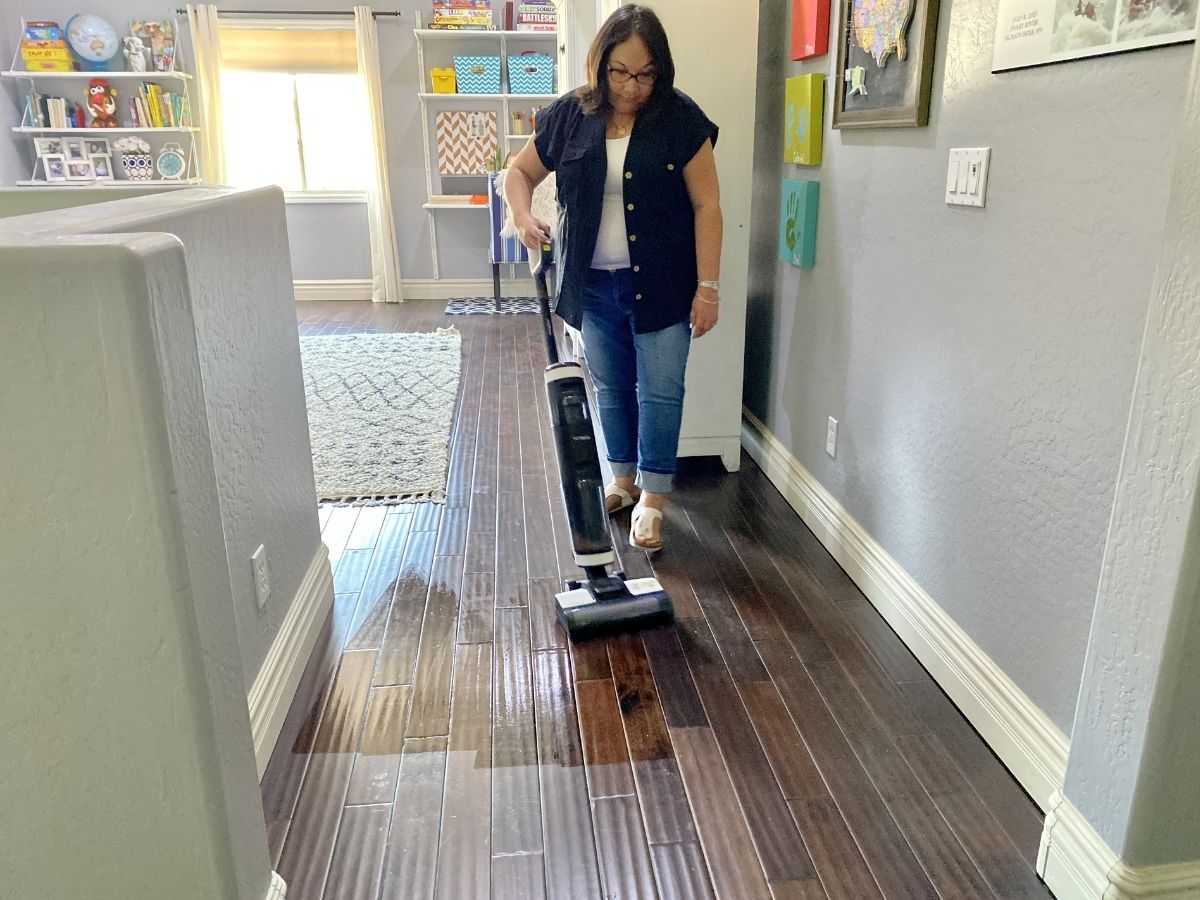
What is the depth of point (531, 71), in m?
6.270
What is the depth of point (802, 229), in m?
2.660
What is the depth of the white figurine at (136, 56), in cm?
612.1
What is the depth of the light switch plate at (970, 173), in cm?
173.5
